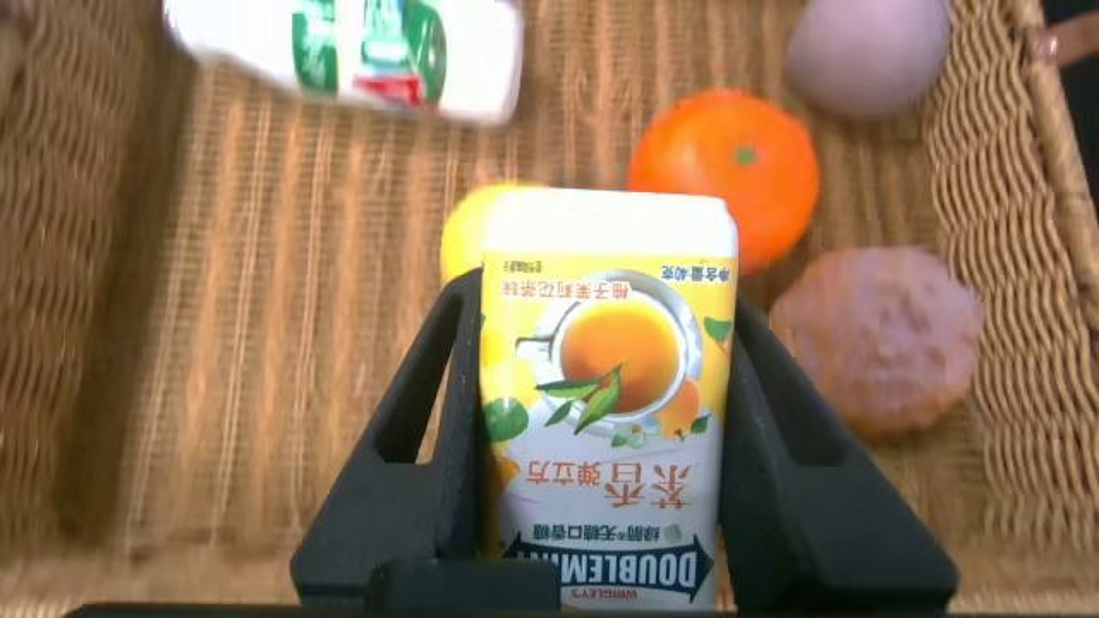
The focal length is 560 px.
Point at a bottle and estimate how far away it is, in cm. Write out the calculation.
Location: (421, 57)
Opposite edges: (234, 62), (521, 62)
Span in the image = 521 - 234 = 287 px
True span: about 11.8 cm
Distance = focal length * true span / span in the image = 560 * 11.8 / 287 = 23.0 cm
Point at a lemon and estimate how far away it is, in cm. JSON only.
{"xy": [467, 224], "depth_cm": 19.8}
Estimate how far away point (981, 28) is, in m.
0.25
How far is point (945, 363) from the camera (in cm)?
19.2
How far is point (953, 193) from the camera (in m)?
0.26
